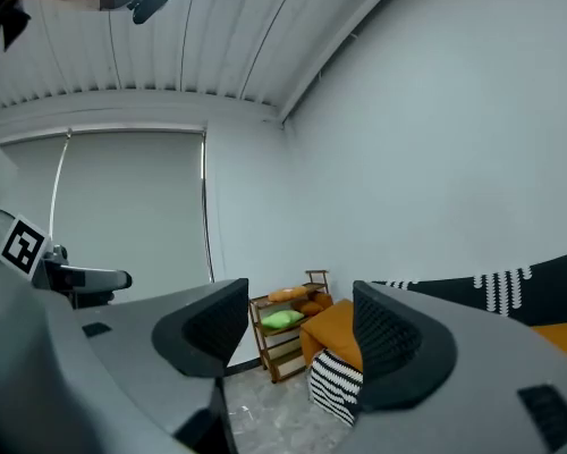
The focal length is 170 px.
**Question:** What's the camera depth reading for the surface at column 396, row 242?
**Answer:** 1.01 m

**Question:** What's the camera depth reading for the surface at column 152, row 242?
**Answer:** 1.42 m

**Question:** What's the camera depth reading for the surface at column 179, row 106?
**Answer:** 1.48 m

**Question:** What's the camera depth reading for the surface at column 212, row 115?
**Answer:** 1.67 m

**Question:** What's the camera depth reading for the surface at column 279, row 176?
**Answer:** 1.88 m

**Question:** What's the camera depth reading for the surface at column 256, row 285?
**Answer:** 1.55 m

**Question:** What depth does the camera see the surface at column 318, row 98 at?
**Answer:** 1.50 m

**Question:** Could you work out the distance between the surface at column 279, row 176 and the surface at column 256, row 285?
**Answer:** 1.15 m

